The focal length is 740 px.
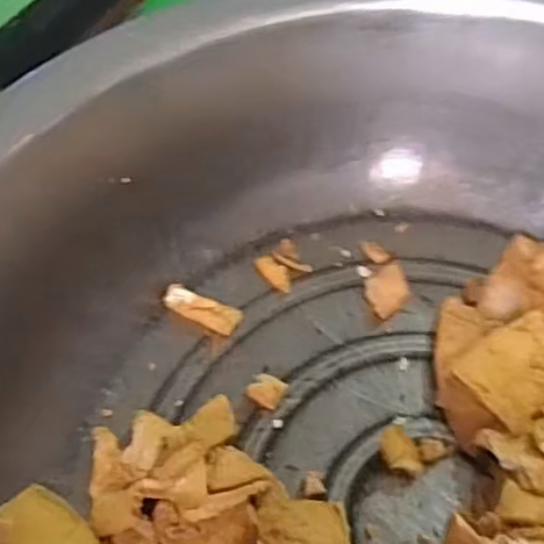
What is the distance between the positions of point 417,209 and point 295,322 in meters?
0.16

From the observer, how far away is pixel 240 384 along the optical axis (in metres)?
0.59

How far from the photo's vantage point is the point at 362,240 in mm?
665

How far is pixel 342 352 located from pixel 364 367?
0.02 m

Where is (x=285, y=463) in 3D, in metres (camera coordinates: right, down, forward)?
(0.011, 0.143, 0.557)

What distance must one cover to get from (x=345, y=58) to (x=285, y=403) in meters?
0.28

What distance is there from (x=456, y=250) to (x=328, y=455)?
23.2 cm

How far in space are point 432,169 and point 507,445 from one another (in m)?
0.25

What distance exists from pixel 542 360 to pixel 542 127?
8.08 inches

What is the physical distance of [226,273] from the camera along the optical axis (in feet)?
2.10

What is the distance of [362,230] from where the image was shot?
669mm

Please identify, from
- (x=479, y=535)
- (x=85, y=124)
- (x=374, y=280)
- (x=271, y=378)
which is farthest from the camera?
(x=374, y=280)

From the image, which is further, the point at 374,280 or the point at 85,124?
the point at 374,280

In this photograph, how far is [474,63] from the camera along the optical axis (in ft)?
1.98

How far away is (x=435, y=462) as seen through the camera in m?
0.55

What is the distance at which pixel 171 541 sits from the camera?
51.4 centimetres

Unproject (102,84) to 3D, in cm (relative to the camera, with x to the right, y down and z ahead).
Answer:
(-11.7, -13.0, 51.9)

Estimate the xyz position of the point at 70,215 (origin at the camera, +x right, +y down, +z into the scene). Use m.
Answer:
(-0.144, -0.040, 0.536)

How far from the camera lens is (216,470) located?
1.732ft

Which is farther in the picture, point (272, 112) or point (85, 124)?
point (272, 112)

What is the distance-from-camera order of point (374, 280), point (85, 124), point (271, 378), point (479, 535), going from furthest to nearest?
1. point (374, 280)
2. point (271, 378)
3. point (85, 124)
4. point (479, 535)

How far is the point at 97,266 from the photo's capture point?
568 millimetres
